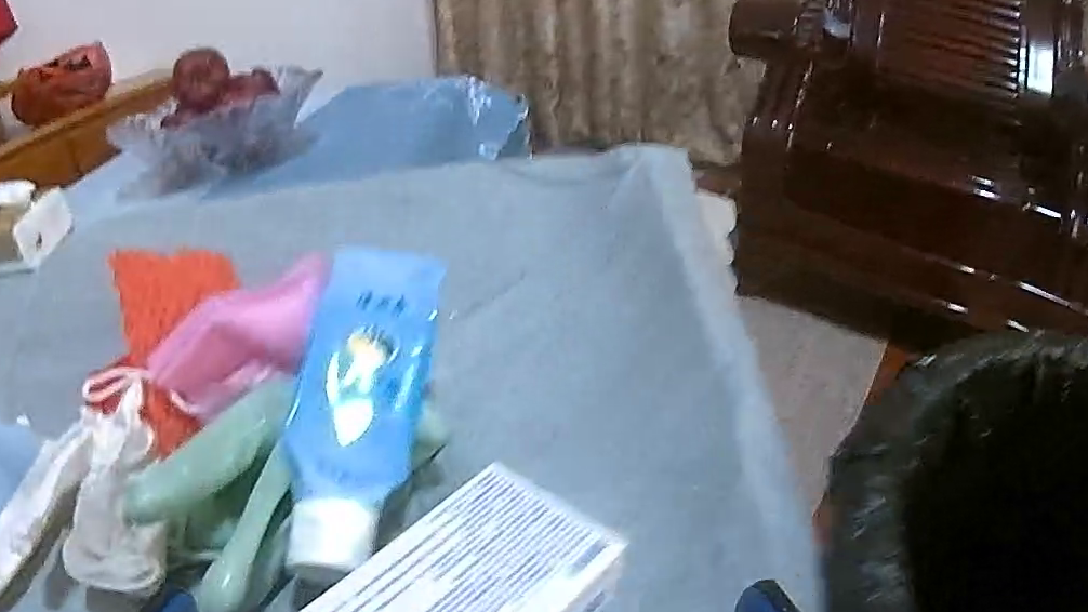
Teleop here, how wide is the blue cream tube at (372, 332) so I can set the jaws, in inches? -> 1.7
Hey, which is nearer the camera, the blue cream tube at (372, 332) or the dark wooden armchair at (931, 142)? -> blue cream tube
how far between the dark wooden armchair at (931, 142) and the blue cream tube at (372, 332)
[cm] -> 144.6
